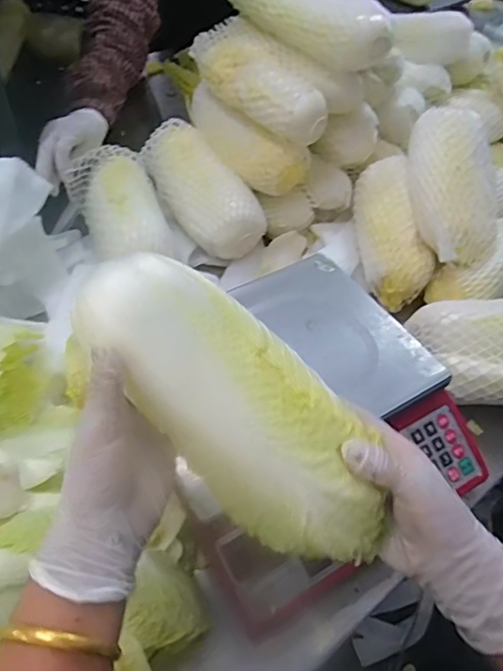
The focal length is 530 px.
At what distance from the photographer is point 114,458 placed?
0.286 metres

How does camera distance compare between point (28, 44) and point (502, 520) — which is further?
point (502, 520)

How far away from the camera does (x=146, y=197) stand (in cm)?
70.8

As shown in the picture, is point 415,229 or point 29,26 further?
point 29,26

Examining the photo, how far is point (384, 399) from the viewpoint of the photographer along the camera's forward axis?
1.807 feet

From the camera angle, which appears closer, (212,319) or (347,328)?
(212,319)

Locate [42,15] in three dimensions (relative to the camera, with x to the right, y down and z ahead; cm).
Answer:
(-41.6, -63.7, 106.1)

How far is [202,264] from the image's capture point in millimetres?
773

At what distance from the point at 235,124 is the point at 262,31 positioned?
0.124 metres

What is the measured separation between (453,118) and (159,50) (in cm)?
78.1

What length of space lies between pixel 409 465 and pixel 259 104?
51.4cm

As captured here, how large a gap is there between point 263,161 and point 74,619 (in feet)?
2.000

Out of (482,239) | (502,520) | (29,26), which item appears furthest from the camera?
(502,520)

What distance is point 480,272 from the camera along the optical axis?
2.319 feet

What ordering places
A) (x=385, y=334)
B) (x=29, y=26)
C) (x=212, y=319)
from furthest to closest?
1. (x=29, y=26)
2. (x=385, y=334)
3. (x=212, y=319)

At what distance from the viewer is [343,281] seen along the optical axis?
2.069 ft

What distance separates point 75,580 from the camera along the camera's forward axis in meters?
0.271

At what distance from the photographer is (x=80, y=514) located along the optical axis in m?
0.282

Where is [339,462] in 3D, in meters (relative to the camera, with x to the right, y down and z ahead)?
(0.053, 0.076, 0.317)

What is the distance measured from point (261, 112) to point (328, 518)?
1.781ft

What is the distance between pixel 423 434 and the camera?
1.778 ft

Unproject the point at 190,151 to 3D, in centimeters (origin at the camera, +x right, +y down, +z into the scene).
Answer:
(-8.7, -26.5, 76.9)

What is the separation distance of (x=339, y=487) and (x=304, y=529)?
0.032m
